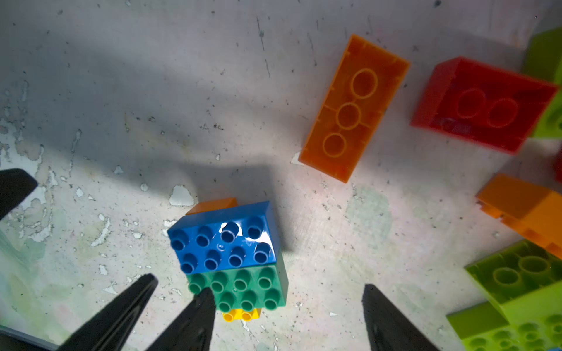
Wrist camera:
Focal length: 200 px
Q: If someone pokes the right side of the orange brick @ <371, 71> from the camera's perspective, does it slide closer or farther with respect to the green brick @ <248, 288>?
A: farther
B: closer
A: B: closer
Q: Suppose a bug flipped the camera feed horizontally. Would the orange brick @ <371, 71> then show up to the left or right of the green brick @ <248, 288>?
A: right
B: left
A: B: left
